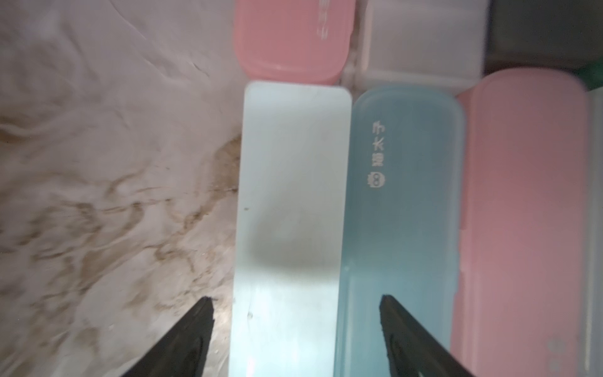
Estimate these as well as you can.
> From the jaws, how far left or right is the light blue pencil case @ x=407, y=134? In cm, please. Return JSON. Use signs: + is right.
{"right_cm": 6.8}
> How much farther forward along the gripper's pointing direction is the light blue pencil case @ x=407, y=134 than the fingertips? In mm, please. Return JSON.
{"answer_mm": 70}
